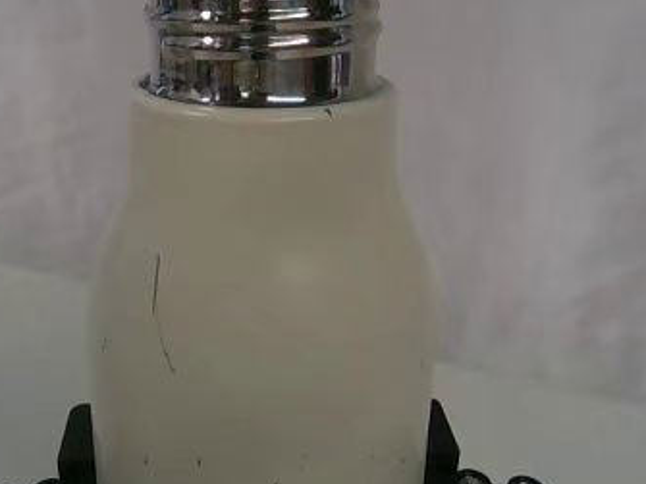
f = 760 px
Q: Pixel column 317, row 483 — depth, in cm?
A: It's roughly 13.7 centimetres from the lens.
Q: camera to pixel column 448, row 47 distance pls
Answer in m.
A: Roughly 0.483 metres.
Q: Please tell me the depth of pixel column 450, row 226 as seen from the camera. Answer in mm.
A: Depth: 521 millimetres.
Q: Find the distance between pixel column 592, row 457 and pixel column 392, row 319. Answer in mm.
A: The distance is about 322 millimetres.
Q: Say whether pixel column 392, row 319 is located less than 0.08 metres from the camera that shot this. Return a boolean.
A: false
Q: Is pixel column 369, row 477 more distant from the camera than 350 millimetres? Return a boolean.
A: false
